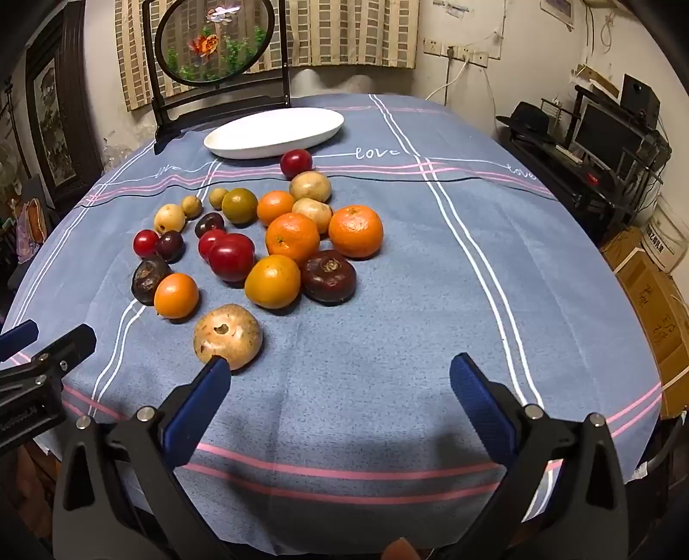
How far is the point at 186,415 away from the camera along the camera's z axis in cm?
6.6

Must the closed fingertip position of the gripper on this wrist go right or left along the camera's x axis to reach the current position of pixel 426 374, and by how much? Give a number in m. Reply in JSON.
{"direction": "right", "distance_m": 0.053}

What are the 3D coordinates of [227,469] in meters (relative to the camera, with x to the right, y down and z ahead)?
(-0.060, 0.100, 0.105)

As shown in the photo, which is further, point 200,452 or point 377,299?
point 377,299

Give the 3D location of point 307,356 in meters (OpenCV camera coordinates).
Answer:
(-0.022, 0.048, 0.165)

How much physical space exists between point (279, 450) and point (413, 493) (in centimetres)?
7.5

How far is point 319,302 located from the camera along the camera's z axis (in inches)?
7.69

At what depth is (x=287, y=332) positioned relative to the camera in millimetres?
177

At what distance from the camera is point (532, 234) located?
0.243 m

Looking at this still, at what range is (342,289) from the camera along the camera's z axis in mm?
186

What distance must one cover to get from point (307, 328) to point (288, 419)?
0.065 meters

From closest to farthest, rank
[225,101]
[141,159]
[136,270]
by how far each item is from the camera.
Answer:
[136,270]
[141,159]
[225,101]

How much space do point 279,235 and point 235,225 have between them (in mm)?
94

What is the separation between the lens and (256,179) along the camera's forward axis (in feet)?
1.064

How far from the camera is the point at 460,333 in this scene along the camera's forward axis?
0.171 m

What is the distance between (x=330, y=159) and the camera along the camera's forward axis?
354 mm

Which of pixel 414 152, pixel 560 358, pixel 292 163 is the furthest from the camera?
pixel 414 152

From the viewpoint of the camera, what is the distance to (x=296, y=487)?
0.103m

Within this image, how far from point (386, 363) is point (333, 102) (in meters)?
0.670

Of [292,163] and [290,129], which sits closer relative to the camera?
[292,163]

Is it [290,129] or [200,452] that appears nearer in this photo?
[200,452]

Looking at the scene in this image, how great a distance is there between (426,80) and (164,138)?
3.719ft

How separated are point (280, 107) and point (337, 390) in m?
0.642

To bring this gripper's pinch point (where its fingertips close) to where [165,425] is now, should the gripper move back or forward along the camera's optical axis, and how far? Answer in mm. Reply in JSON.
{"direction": "back", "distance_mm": 73}

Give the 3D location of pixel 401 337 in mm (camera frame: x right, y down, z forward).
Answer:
(41, 38, 174)

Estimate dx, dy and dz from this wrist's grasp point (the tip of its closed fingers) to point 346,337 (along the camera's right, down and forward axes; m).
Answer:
(0.002, 0.001, 0.047)

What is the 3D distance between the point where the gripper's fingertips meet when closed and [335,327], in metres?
0.053
